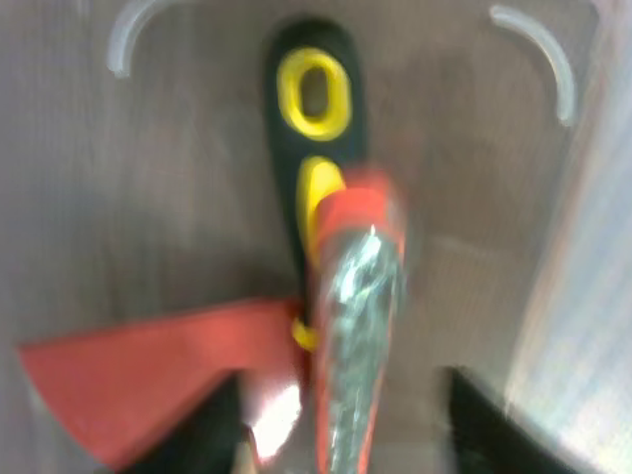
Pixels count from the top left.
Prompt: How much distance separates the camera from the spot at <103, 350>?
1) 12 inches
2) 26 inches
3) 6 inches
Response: 3) 6 inches

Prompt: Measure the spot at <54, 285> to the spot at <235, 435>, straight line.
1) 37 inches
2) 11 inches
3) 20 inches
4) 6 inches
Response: 4) 6 inches

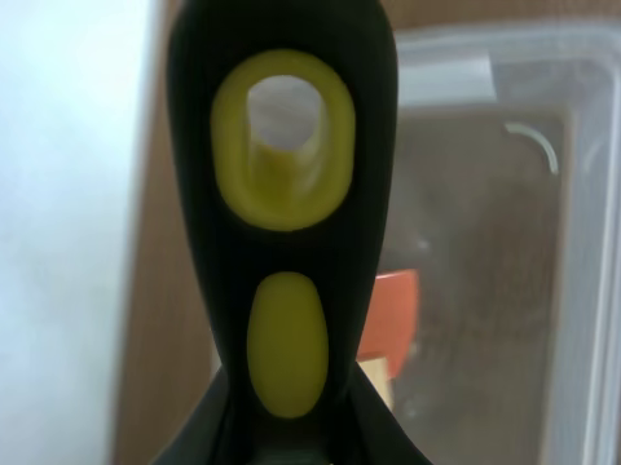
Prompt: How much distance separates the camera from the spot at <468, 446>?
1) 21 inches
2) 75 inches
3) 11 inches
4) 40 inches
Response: 3) 11 inches

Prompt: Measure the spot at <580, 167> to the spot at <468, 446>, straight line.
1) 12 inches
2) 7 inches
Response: 2) 7 inches

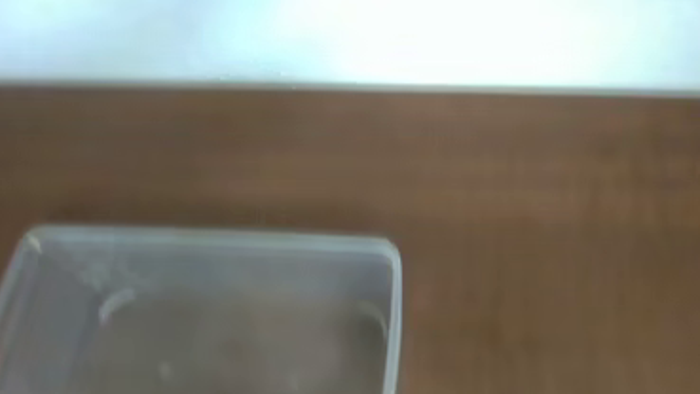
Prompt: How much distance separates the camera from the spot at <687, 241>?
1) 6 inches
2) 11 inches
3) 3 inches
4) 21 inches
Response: 4) 21 inches

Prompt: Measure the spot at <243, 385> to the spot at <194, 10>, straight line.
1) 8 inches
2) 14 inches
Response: 2) 14 inches

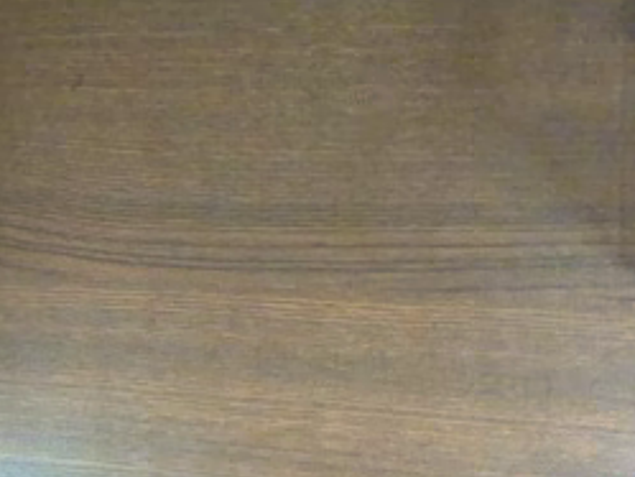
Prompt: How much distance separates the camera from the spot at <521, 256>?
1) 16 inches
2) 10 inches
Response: 1) 16 inches

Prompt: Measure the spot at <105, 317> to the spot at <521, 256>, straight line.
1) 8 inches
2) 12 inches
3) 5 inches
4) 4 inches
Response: 1) 8 inches

